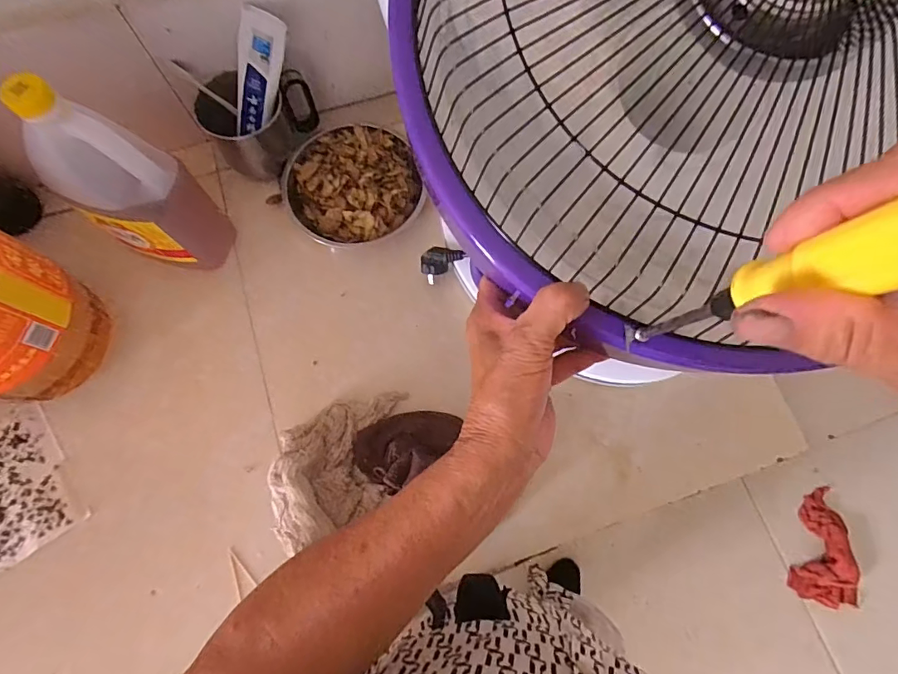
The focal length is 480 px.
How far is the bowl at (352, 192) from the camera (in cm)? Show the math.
Endpoints: (281, 186), (424, 186)
Real size ≈ 18.7 cm
Size in pixels = 424 − 281 = 143 px
Depth = focal length × real size / size in pixels = 480 × 18.7 / 143 = 62.8 cm
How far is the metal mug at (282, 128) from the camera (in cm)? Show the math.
Endpoints: (195, 119), (319, 119)
Real size ≈ 16.0 cm
Size in pixels = 319 − 195 = 124 px
Depth = focal length × real size / size in pixels = 480 × 16.0 / 124 = 61.9 cm
